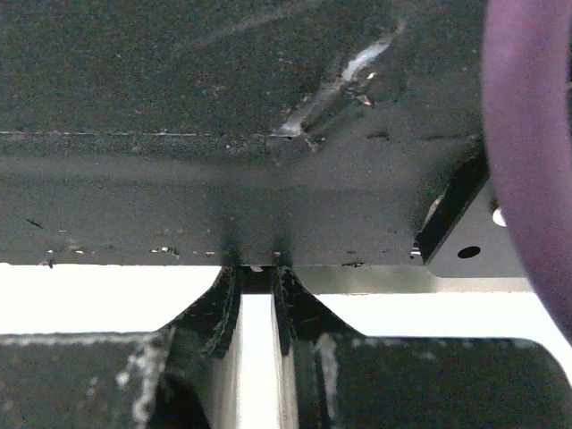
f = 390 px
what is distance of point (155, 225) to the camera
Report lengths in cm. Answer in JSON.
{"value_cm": 10.7}
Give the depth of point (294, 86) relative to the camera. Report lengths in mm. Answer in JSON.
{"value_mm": 72}
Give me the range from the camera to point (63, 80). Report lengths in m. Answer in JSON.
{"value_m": 0.067}
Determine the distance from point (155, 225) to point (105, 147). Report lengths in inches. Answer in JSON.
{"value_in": 1.2}
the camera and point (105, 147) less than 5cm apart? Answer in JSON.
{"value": false}
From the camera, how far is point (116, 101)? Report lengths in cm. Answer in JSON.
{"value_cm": 7.2}
